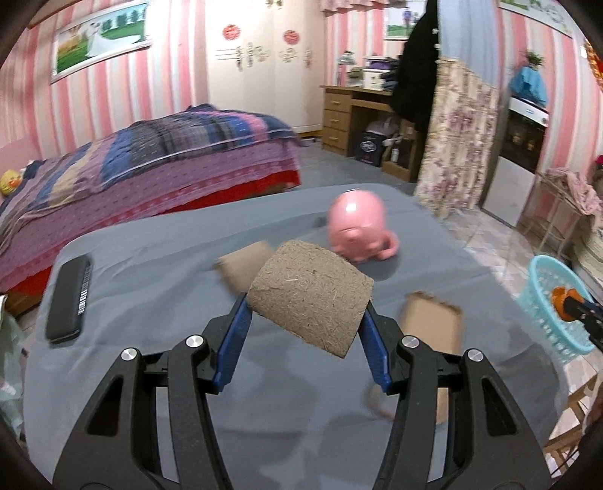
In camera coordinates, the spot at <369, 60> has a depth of 1829 millimeters.
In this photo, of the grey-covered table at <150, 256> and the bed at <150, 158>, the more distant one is the bed.
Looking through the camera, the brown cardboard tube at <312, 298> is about 104 millimeters away.
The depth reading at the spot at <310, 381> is 176 millimeters.
